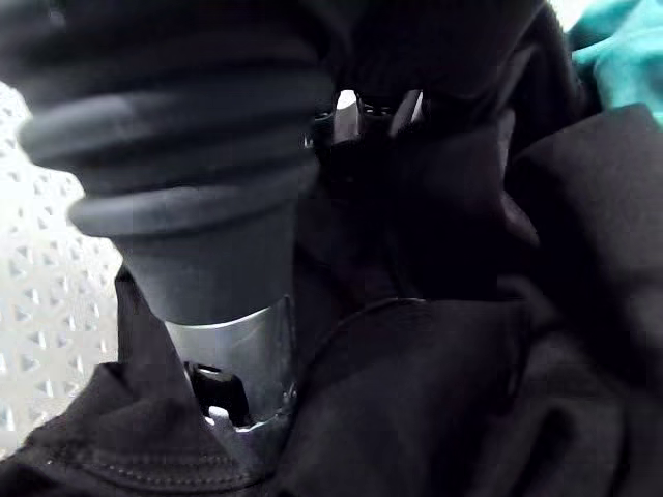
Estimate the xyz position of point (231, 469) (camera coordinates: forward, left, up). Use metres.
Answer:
(0.078, 0.023, -0.053)

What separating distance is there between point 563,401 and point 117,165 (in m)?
0.104

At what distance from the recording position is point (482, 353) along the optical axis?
86mm

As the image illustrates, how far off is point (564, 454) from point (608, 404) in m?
0.017

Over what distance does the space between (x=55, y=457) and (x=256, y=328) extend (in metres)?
0.061

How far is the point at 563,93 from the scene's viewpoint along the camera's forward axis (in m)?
0.088

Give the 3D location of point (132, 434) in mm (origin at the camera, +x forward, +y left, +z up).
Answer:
(82, 51, -46)

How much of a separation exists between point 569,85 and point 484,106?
2.5 centimetres

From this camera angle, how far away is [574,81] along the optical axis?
0.288ft

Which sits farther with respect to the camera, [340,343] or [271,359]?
[340,343]

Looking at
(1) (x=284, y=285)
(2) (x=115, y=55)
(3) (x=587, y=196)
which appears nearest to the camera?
(2) (x=115, y=55)

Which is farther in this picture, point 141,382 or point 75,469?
point 141,382

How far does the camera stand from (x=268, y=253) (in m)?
0.058

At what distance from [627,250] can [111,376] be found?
15.5cm

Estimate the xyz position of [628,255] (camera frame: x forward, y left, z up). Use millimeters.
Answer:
(77, -76, 1)

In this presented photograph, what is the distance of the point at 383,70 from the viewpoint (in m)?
0.064

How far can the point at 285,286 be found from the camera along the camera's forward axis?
0.063m

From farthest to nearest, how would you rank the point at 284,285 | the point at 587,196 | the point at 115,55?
the point at 587,196 > the point at 284,285 > the point at 115,55

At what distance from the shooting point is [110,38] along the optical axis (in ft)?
0.122

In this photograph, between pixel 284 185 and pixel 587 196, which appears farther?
pixel 587 196

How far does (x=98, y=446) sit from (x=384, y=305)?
0.280 feet

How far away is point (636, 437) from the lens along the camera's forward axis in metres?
0.065

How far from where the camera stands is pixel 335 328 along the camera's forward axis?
0.320 ft
